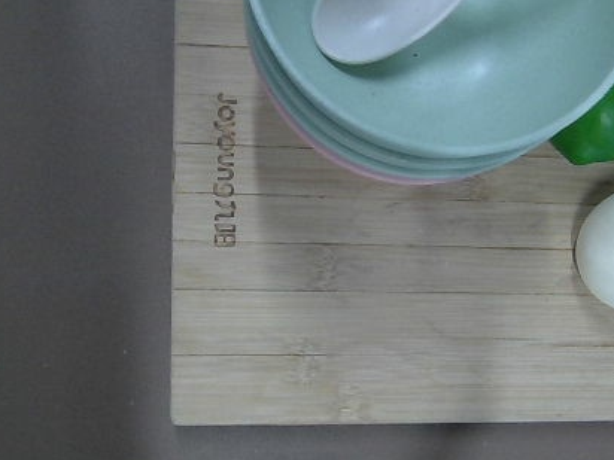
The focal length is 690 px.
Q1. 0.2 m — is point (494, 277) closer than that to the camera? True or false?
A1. False.

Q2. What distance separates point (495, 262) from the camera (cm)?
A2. 33.0 cm.

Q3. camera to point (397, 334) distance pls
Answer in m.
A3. 0.327 m.

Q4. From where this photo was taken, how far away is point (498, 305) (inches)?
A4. 13.0 in.

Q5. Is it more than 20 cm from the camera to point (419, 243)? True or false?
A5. True.

